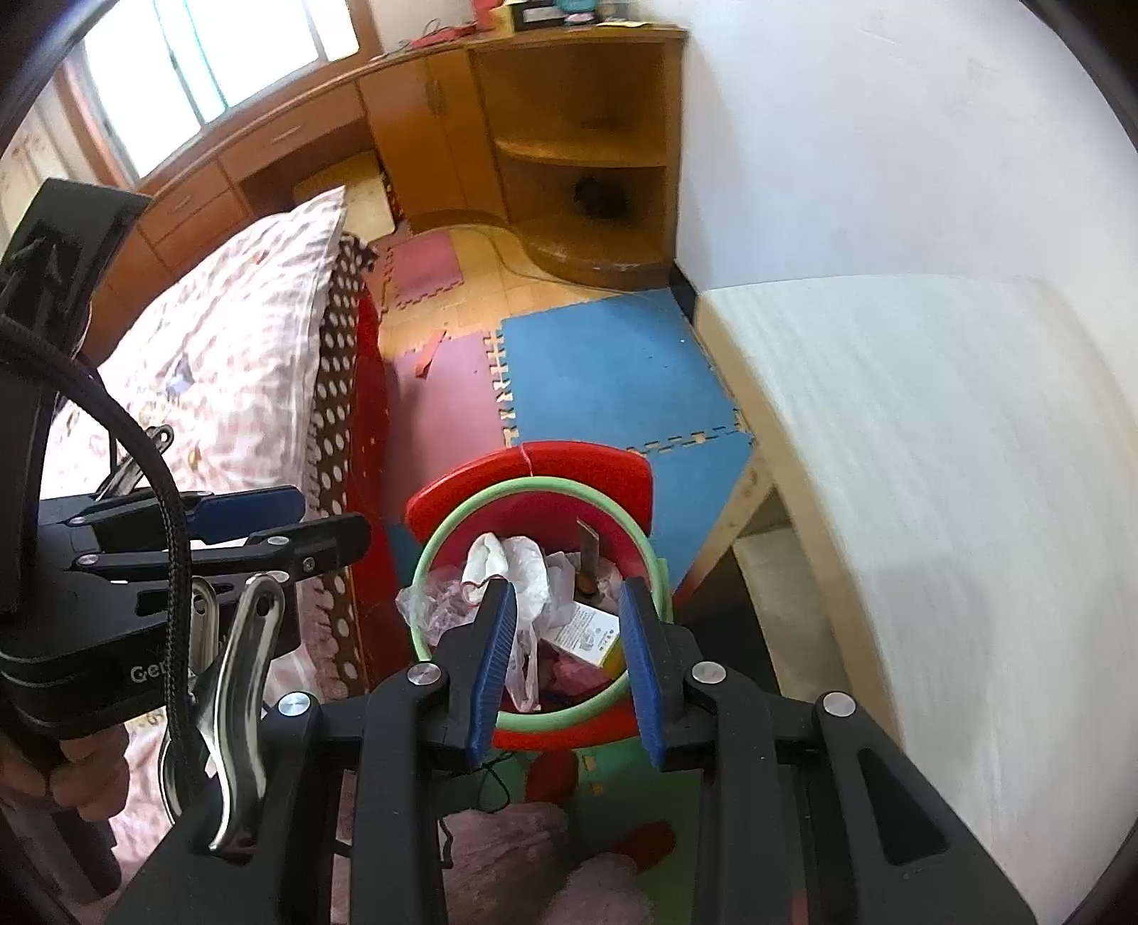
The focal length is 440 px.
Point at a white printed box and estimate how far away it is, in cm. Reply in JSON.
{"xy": [587, 630], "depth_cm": 41.7}
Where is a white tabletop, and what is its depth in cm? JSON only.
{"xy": [924, 399], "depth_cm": 13.9}
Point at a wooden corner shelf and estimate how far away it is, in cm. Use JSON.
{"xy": [583, 150], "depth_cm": 91.3}
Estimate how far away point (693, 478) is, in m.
0.988
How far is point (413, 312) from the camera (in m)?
1.342
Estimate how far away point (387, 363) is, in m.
1.242
